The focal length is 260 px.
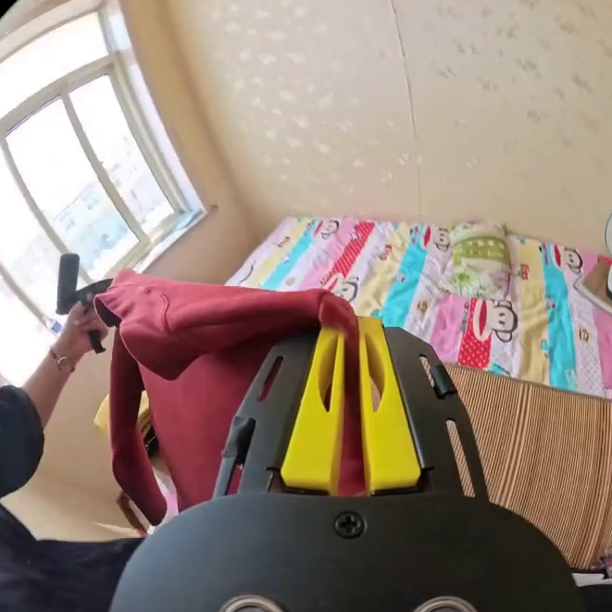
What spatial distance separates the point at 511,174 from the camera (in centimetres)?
70.3

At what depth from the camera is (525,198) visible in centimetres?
72.3

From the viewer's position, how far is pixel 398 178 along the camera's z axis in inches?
40.32

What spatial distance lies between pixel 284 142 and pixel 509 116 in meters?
1.037

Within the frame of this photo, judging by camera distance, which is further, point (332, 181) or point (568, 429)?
point (332, 181)

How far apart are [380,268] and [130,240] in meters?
1.472

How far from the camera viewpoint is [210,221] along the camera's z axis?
159.3 centimetres

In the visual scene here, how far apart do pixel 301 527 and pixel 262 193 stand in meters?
1.727

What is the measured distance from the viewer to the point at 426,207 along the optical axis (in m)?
1.042

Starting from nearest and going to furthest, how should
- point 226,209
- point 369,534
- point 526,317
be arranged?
point 369,534, point 526,317, point 226,209

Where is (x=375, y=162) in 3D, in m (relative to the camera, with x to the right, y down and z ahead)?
(0.289, -0.647, 1.035)

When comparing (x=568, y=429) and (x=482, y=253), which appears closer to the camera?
(x=568, y=429)

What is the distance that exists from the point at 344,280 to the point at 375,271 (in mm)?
129

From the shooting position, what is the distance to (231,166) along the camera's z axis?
152.3 centimetres

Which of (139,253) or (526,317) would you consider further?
(139,253)

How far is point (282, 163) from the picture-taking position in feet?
4.330

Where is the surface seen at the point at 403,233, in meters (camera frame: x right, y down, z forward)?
(0.436, -0.337, 1.105)

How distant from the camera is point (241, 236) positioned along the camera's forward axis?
5.847 feet

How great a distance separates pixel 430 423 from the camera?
0.211ft

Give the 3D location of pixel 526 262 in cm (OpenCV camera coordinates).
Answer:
(83.1, -18.5, 74.9)

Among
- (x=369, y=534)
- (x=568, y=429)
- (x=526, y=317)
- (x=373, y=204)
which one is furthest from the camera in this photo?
(x=373, y=204)

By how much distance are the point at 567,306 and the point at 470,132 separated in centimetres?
71.3

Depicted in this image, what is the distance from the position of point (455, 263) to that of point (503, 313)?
0.278 m
